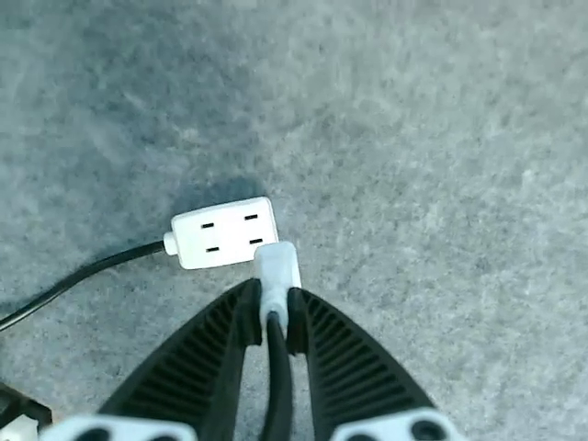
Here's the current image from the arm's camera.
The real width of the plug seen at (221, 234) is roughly 3.0cm.
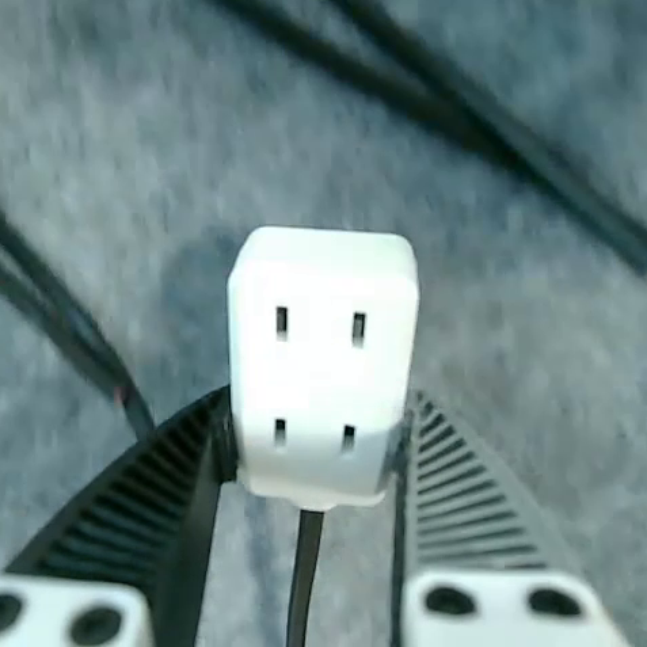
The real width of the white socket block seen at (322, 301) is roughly 3.3cm.
